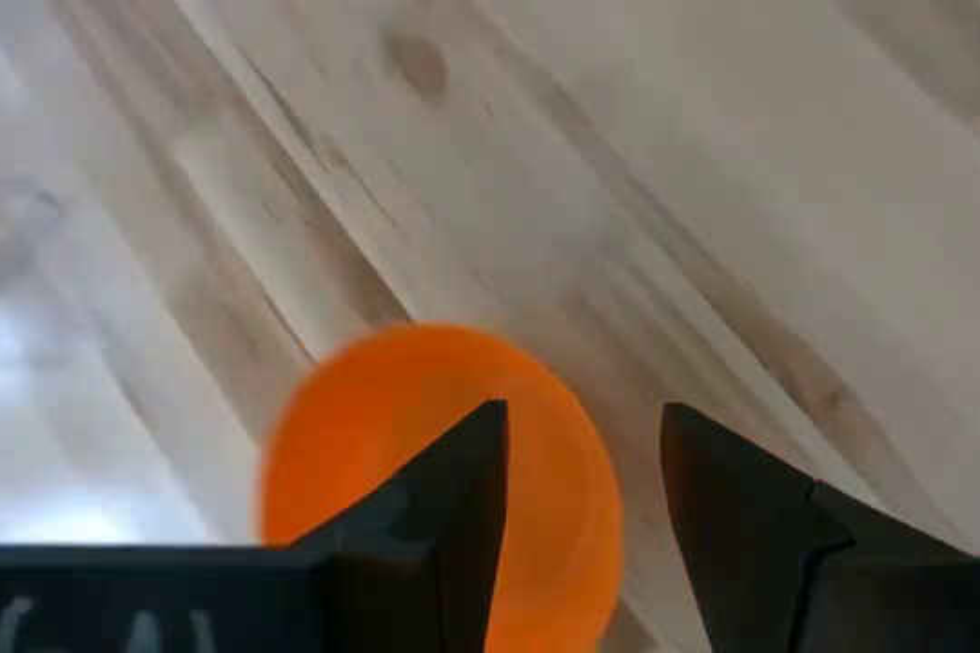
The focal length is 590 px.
> The orange mini bowl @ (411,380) is to the right of the end effector, true? (Y/N)
N
> How much further along its pointing direction must the tool tip go to reach the level of the orange mini bowl (inches)?
~3.7 inches
